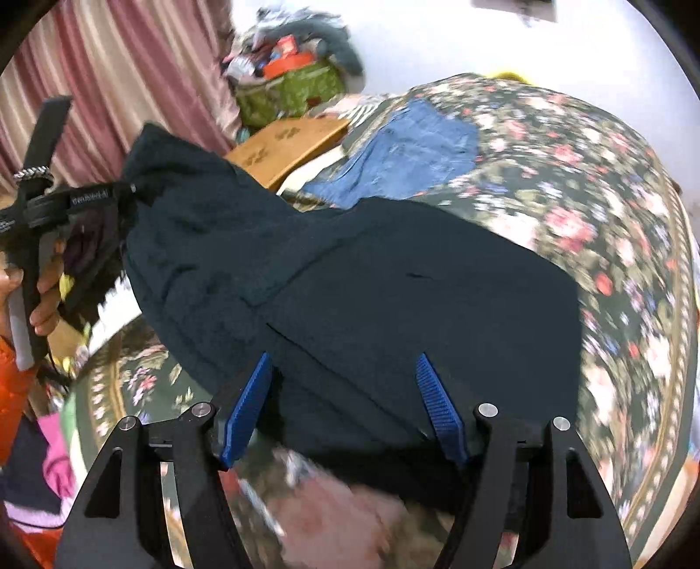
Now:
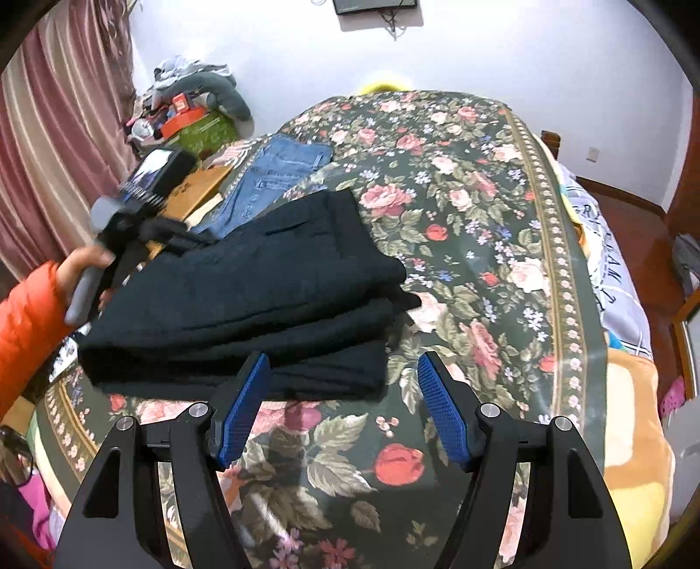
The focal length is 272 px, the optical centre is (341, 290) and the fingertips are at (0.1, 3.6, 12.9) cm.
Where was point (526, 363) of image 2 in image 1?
[635, 450]
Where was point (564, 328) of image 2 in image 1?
[668, 423]
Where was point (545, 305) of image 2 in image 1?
[663, 395]
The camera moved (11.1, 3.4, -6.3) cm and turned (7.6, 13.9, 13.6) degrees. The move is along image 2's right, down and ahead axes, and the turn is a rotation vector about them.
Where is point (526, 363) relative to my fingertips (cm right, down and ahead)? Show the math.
Match in image 1: (635, 450)
Lens distortion: too large to triangulate
Depth by eye ≈ 22.0 cm
Right of the camera ≈ 18.6 cm
Down from the camera ≈ 7.4 cm
From the fingertips = (right, down, depth) - fingertips = (18.6, 7.4, 22.0) - (0.1, 3.6, 12.9) = (18.5, 3.8, 9.1) cm
Would closing now pinch that exact spot? no
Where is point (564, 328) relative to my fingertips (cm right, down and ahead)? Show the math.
Match in image 1: (668, 423)
Lens distortion: too large to triangulate
Depth by eye ≈ 21.7 cm
Right of the camera ≈ 23.9 cm
Down from the camera ≈ 4.1 cm
From the fingertips = (right, down, depth) - fingertips = (23.9, 4.1, 21.7) - (0.1, 3.6, 12.9) = (23.8, 0.5, 8.8) cm
Would closing now pinch that exact spot? no
